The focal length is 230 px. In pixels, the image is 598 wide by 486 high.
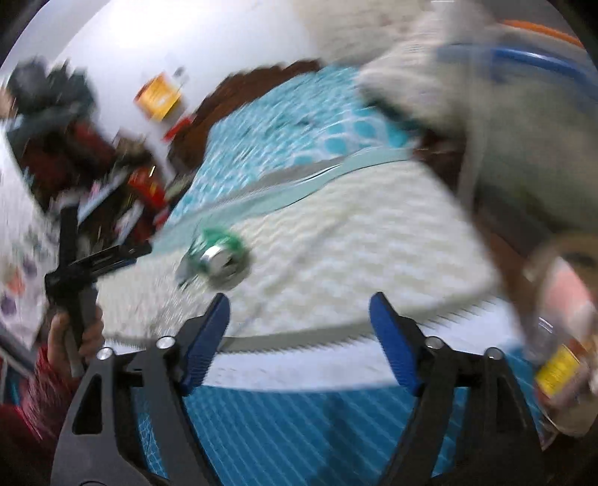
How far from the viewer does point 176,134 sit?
6.155 feet

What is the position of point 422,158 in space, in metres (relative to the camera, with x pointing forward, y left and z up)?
(0.432, -0.269, 0.180)

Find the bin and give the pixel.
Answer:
(561, 337)

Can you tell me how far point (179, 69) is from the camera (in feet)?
5.08

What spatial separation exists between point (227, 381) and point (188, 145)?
7.521ft

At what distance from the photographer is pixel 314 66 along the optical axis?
179.6 cm

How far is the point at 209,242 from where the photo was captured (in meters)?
0.34

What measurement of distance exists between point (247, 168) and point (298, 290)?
2.347 feet

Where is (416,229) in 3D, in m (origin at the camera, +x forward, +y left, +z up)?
(0.244, -0.137, 0.013)

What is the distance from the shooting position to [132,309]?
16.19 inches

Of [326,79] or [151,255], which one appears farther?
[326,79]

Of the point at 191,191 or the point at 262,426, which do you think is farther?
the point at 191,191

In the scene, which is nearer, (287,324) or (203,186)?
(287,324)

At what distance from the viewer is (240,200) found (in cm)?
52.8

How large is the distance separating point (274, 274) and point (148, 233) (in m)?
2.05

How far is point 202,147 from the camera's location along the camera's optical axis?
1.98 meters

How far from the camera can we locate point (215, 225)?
0.53 m

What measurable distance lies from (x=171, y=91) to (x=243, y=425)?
97.77 inches
